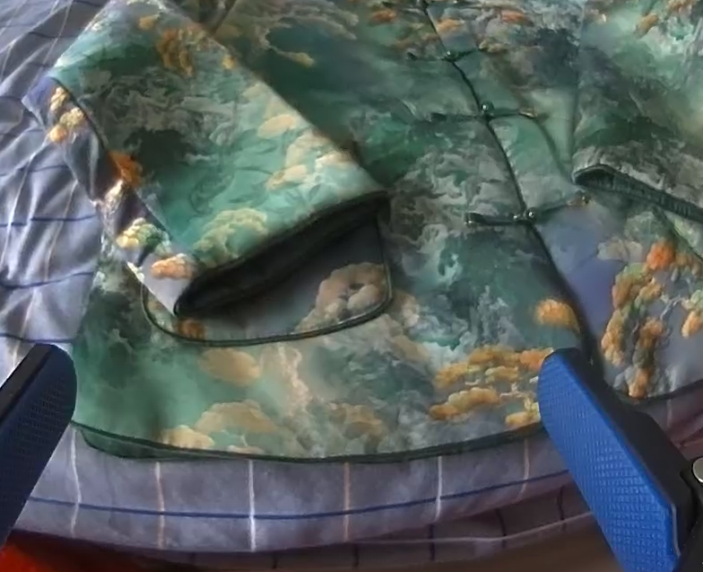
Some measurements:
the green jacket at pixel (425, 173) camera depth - 344 mm.
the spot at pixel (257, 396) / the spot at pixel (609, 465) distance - 199 mm.
